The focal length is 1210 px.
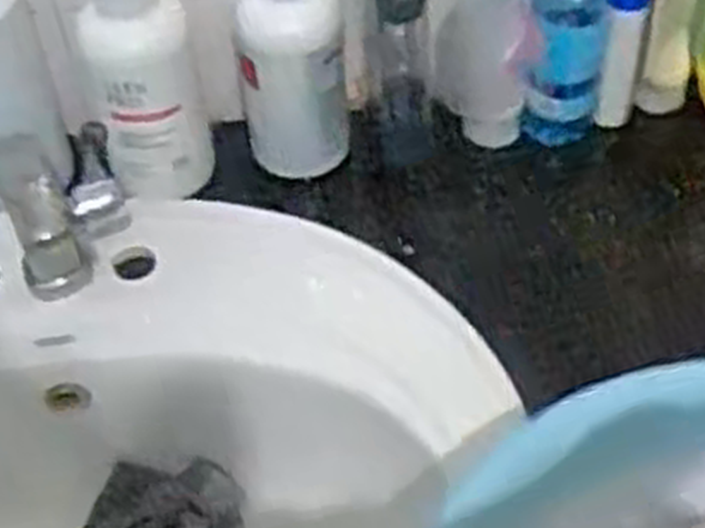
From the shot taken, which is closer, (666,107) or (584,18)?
(584,18)

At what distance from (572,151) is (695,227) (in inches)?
5.19

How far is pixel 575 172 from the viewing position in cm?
90.0

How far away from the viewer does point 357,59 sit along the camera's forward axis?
0.80m

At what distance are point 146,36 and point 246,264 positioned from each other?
0.16m

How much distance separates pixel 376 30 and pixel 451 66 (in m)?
0.06

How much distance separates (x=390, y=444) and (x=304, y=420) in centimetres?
5.8

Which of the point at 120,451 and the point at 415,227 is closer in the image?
the point at 120,451

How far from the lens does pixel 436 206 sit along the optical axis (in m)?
0.91

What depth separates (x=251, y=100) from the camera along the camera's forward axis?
0.80 meters

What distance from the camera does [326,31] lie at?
0.76m

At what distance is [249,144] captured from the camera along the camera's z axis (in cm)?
83.5

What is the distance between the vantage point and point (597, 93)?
0.83m

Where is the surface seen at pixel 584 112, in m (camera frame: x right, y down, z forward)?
(0.159, -0.104, 0.842)

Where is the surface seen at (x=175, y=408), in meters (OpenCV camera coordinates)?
(-0.114, 0.094, 0.776)

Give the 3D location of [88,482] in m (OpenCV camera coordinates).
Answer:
(-0.176, 0.145, 0.793)

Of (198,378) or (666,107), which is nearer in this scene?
(198,378)

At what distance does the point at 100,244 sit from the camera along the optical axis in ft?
2.58

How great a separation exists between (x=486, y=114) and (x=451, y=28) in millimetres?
70

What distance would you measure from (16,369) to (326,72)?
0.27 metres

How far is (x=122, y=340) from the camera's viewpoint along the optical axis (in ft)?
2.50
